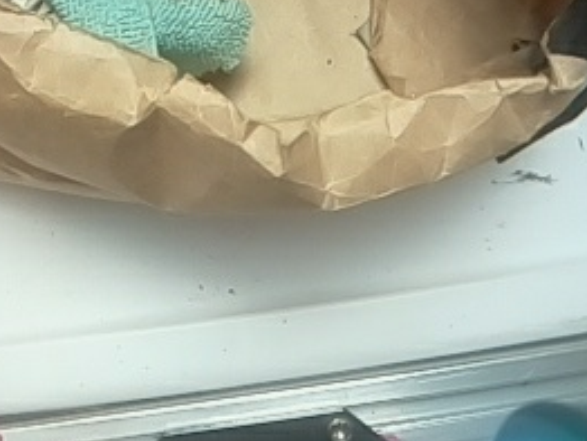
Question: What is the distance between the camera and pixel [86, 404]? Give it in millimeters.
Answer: 255 mm

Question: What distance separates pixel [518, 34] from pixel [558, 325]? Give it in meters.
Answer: 0.108 m

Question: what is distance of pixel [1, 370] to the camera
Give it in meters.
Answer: 0.250 m

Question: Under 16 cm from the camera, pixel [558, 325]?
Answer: nope

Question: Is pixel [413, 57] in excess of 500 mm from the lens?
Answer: nope

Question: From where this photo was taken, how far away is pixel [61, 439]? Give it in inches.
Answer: 9.9 in

